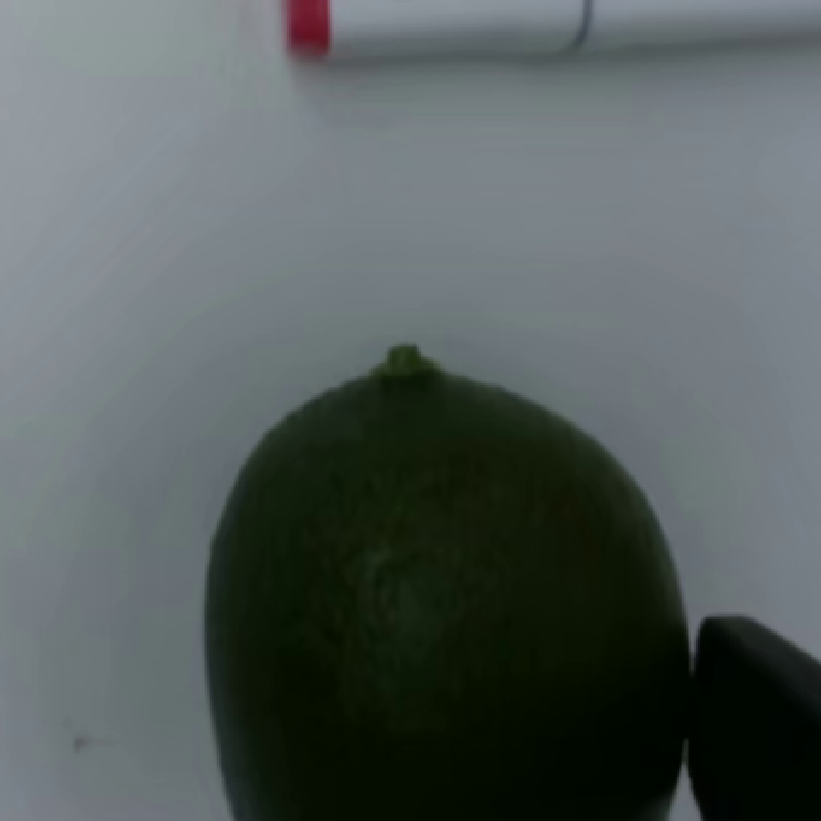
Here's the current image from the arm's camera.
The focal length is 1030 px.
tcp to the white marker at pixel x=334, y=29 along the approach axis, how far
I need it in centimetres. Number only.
4.4
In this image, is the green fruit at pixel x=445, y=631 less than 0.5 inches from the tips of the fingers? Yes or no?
No.
